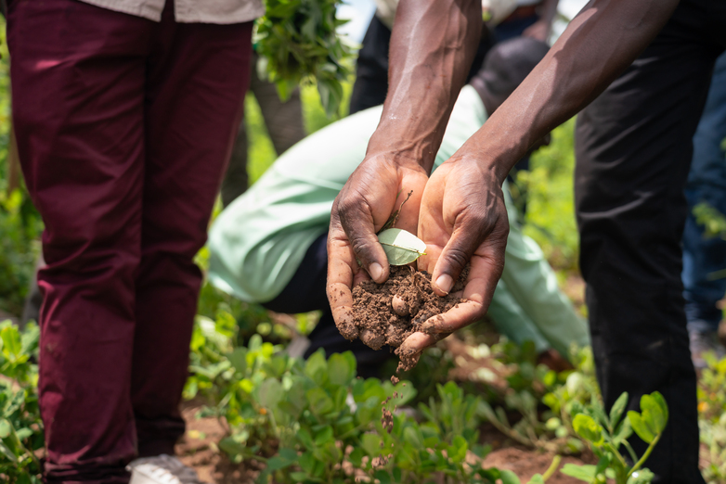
**Question:** is pixel (150, 339) nearer to camera compared to the person bending over
**Answer:** Yes

**Question:** What is the depth value of pixel (680, 54) in cm? Roughly is fine. Digits only.
**Answer:** 102

**Question:** I want to know how far pixel (68, 301) is from the camera. (Unit: cm) Roughly is fine. Digits only.
**Answer:** 98

**Question:** So how far away from us is pixel (646, 253) in this picture in cm? Roughly is fine. Digits only.
**Answer:** 105

